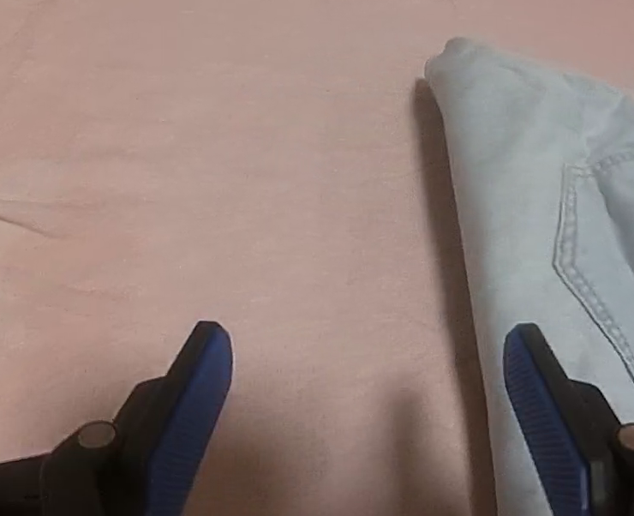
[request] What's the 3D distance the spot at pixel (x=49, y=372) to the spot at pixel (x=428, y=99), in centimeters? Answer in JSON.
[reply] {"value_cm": 21.3}
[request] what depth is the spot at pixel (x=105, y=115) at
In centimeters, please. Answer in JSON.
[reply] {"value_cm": 21.6}
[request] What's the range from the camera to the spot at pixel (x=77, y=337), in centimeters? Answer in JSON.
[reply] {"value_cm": 16.7}
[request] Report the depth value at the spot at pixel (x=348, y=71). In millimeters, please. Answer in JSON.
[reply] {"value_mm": 255}
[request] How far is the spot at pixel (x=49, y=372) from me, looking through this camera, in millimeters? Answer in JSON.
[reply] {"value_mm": 159}
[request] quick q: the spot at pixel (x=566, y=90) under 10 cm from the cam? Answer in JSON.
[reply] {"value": false}
